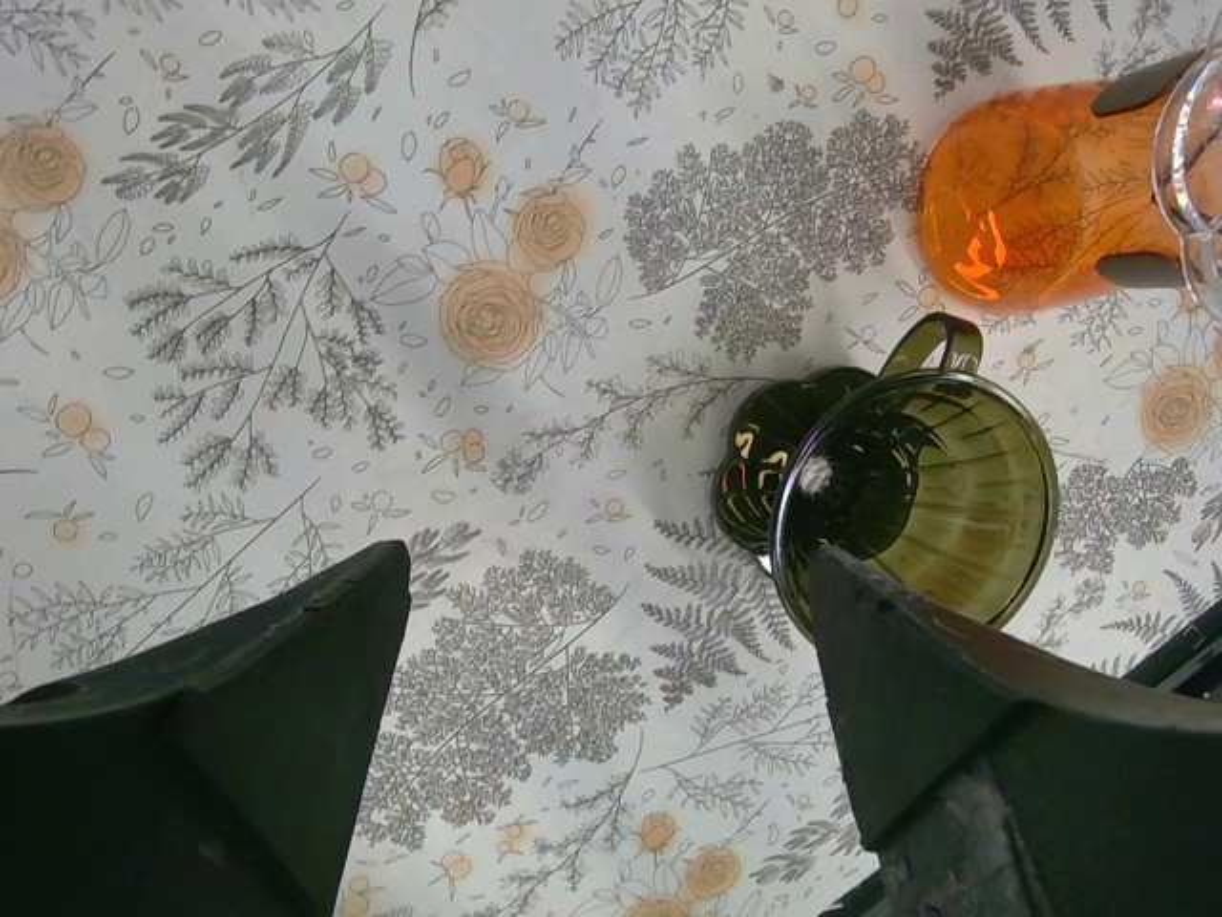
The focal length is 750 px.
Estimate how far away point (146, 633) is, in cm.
29.2
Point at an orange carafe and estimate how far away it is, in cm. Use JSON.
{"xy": [1037, 186], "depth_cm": 25.5}
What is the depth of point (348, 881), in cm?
32.9
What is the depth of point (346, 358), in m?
0.285
